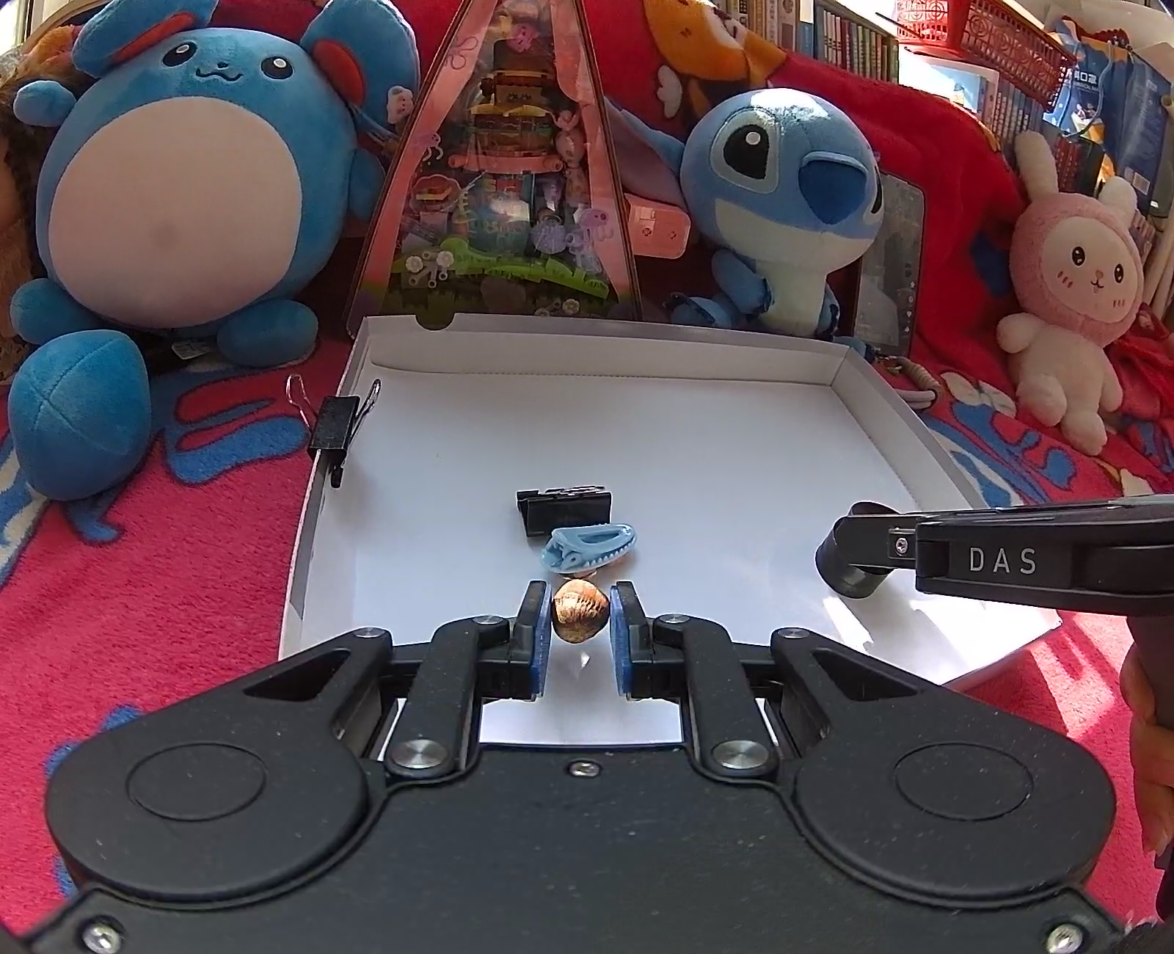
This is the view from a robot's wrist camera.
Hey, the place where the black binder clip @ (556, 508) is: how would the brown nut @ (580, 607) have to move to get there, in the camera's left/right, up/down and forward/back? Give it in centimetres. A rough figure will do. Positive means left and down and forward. (1, -2, 6)
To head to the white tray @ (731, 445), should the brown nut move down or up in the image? up
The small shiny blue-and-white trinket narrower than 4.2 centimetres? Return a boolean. True
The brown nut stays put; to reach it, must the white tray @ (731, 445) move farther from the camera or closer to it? closer
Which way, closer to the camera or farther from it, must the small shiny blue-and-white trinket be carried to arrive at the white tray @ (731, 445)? farther
